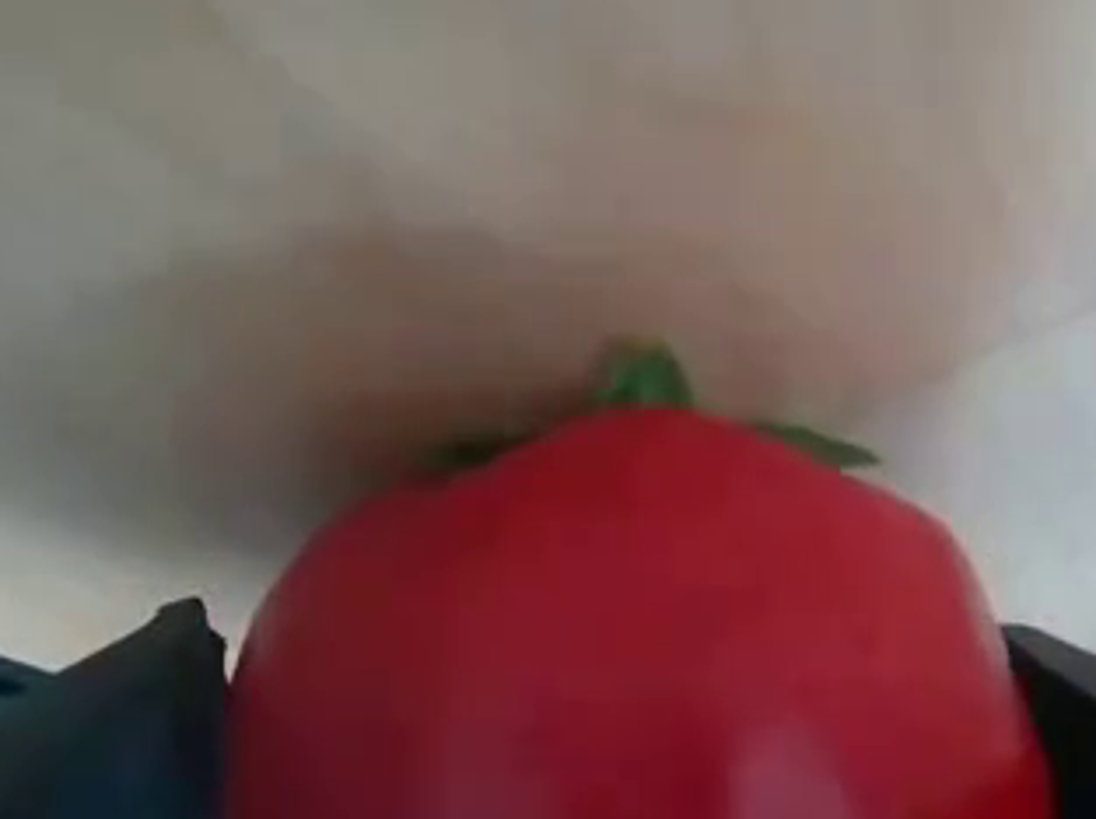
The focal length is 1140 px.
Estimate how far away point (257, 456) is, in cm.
10.6
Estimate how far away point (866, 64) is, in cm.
7.0
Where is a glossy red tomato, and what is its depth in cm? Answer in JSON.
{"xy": [639, 789], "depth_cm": 7.4}
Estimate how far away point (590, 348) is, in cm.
9.3
